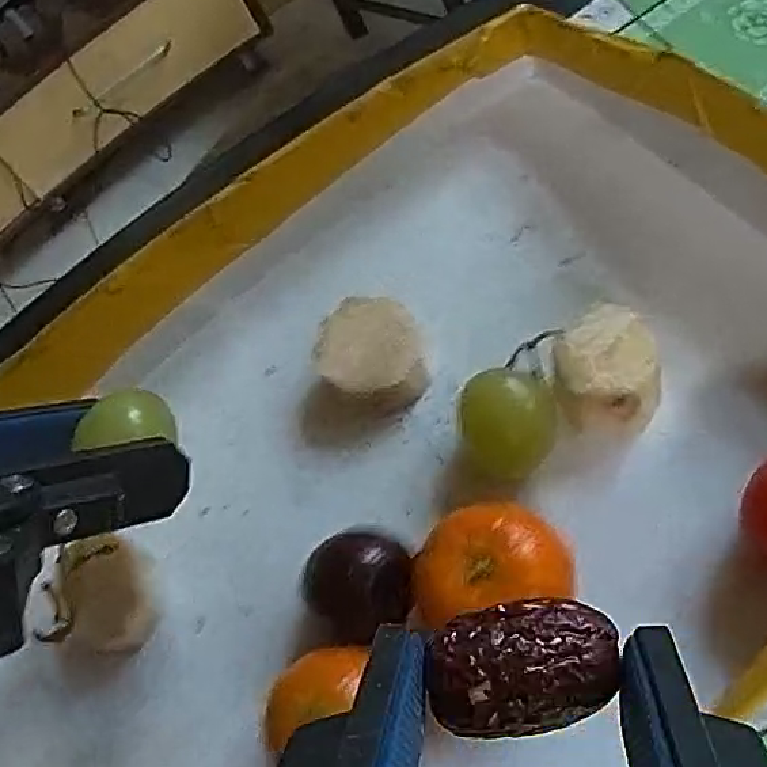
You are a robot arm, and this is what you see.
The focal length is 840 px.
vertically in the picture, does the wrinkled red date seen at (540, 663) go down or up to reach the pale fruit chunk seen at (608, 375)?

up

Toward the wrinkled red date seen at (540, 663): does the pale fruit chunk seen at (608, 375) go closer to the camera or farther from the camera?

closer

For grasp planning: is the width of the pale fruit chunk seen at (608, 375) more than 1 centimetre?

yes

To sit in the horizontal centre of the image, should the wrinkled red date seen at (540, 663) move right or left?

left

